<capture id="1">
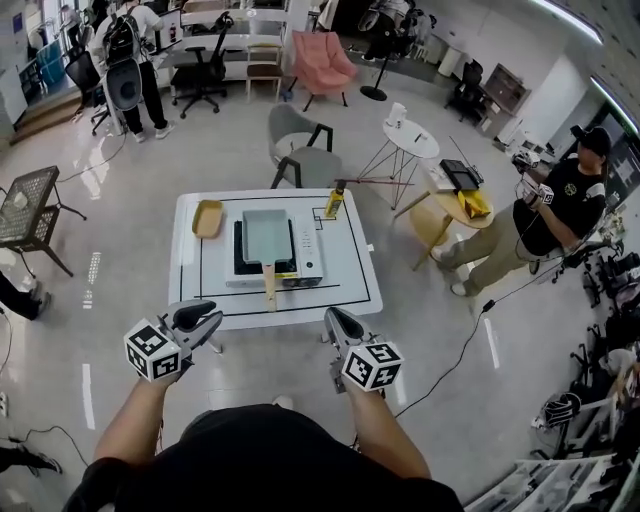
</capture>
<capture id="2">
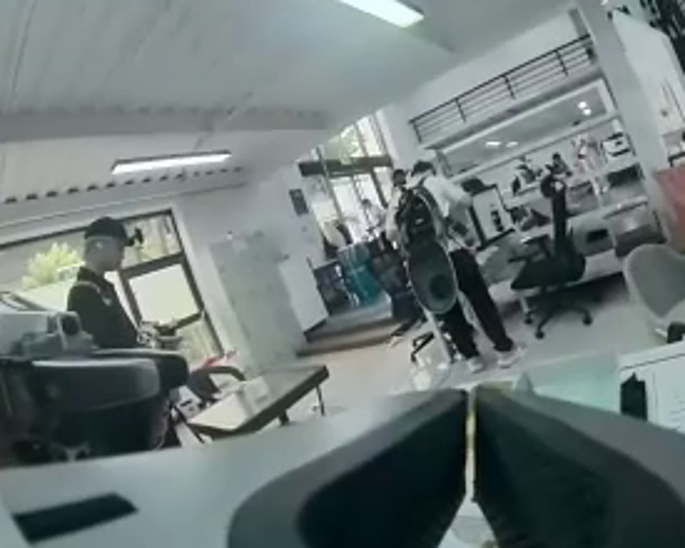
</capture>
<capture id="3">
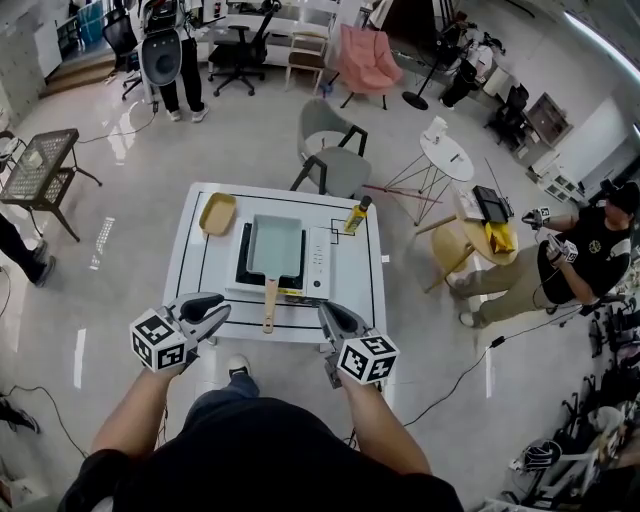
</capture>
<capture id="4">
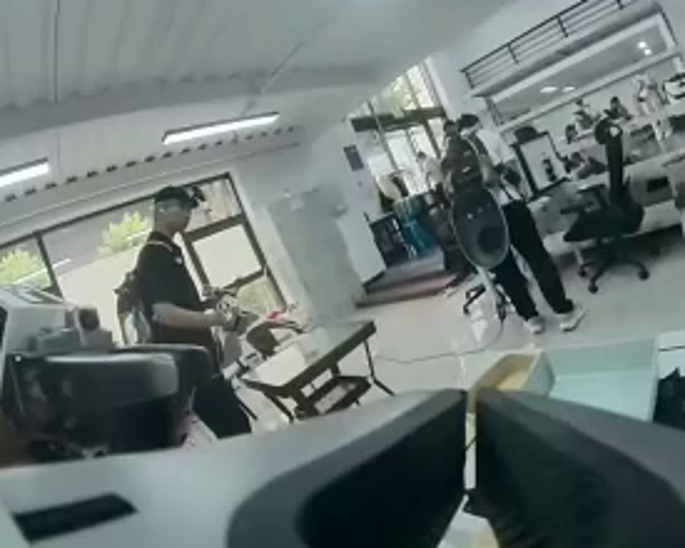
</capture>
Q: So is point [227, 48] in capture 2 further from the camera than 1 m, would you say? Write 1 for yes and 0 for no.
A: 1
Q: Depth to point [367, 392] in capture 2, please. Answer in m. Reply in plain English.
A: I'd say 3.22 m.
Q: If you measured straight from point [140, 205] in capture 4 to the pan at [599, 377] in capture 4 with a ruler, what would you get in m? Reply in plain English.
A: Straight line: 5.25 m.
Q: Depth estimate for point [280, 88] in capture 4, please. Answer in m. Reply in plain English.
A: It's roughly 3.57 m from the lens.
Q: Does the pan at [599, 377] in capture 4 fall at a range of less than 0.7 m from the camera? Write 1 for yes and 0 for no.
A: 1
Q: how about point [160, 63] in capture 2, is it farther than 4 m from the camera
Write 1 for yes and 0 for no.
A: 0
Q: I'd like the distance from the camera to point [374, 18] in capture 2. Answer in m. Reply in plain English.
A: It's 2.62 m away.
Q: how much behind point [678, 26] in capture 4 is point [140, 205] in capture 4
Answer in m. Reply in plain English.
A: Point [140, 205] in capture 4 is 3.06 m farther back.
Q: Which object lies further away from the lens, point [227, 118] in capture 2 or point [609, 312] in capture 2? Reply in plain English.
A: Farther: point [227, 118] in capture 2
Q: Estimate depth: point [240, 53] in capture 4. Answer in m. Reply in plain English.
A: Roughly 2.93 m.
